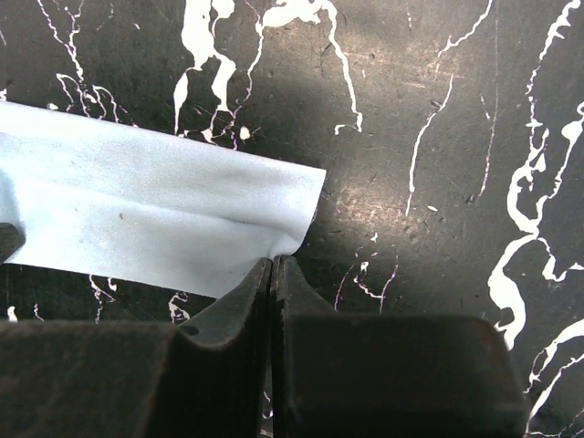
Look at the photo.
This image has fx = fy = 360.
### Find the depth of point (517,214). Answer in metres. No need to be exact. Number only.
0.14

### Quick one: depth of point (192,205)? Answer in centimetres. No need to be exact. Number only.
14

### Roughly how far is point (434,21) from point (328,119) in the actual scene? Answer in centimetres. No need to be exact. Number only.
5

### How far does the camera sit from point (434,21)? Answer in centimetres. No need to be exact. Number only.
12

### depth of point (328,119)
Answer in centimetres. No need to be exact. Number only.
13

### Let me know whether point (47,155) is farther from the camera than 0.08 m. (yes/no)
Yes

